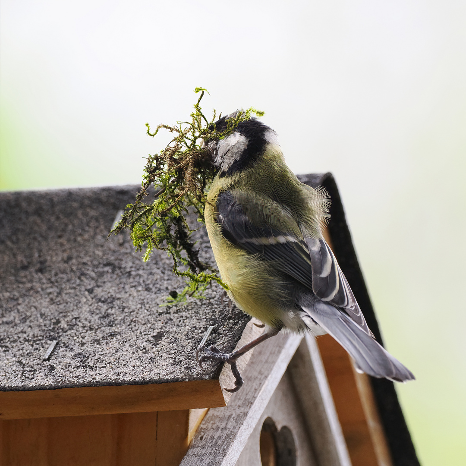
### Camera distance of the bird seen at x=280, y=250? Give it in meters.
0.285 meters.

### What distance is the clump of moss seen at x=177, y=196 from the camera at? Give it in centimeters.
30.4 centimeters.

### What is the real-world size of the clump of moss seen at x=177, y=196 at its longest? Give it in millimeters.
91 millimeters.

